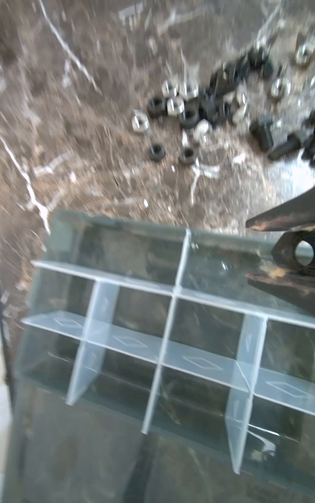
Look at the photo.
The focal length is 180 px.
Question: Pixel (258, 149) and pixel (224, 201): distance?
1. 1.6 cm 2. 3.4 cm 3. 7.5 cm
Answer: 3. 7.5 cm

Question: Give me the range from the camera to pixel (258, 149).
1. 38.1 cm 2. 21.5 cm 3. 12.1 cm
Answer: 2. 21.5 cm

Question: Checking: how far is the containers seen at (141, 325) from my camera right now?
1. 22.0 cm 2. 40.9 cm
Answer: 1. 22.0 cm

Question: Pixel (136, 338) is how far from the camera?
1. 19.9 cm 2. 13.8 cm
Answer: 1. 19.9 cm

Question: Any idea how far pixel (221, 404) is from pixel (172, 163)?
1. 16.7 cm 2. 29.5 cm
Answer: 2. 29.5 cm

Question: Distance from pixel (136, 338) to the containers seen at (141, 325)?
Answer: 2.2 cm

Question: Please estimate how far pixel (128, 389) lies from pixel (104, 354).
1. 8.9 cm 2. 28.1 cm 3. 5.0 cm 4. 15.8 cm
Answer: 3. 5.0 cm

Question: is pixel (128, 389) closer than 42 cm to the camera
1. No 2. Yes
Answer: 2. Yes

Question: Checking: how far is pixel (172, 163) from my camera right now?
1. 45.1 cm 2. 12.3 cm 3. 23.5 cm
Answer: 3. 23.5 cm

